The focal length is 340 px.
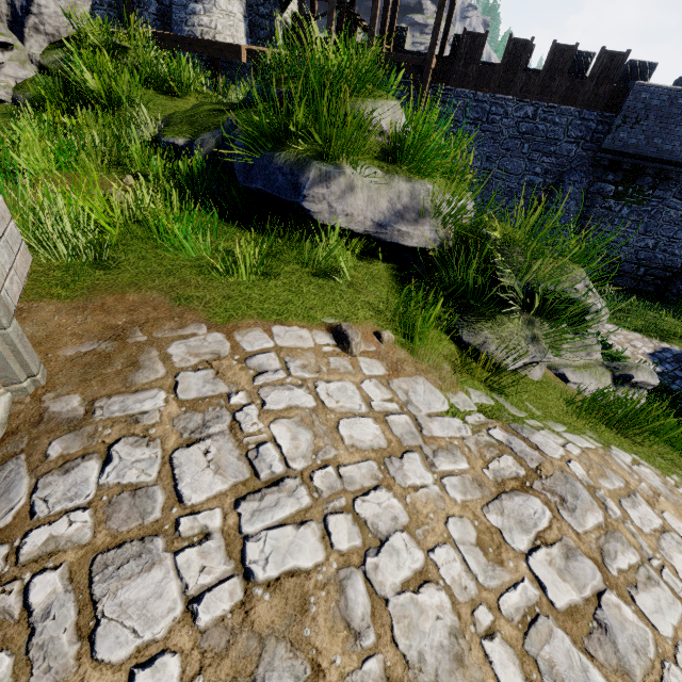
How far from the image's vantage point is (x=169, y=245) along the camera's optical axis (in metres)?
3.39

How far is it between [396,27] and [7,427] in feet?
85.3

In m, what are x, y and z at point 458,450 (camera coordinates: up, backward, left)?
(-0.81, -2.54, -0.88)

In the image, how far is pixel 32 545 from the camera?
1464 millimetres

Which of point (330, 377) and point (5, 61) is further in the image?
point (5, 61)

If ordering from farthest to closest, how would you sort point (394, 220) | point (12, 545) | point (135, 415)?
1. point (394, 220)
2. point (135, 415)
3. point (12, 545)

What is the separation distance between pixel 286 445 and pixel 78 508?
999 mm

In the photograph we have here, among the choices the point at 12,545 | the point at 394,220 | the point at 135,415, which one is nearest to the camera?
the point at 12,545

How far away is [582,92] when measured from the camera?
15.8 meters

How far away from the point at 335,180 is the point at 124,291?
2386mm

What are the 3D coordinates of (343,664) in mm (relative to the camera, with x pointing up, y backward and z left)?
(-1247, -1314, -10)

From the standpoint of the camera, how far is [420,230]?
13.8ft

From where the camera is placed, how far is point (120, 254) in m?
3.33

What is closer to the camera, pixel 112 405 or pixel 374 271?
pixel 112 405

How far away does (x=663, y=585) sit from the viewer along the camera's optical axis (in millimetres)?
2074

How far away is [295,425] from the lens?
2117 mm

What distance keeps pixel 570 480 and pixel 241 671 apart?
2338 millimetres

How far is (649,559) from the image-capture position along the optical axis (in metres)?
2.19

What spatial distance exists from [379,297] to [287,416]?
2098 mm

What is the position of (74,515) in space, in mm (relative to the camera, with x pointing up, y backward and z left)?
(-795, -1557, 1219)

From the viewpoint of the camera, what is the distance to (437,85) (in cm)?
1747

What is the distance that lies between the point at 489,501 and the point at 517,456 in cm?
50

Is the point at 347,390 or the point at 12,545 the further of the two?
the point at 347,390
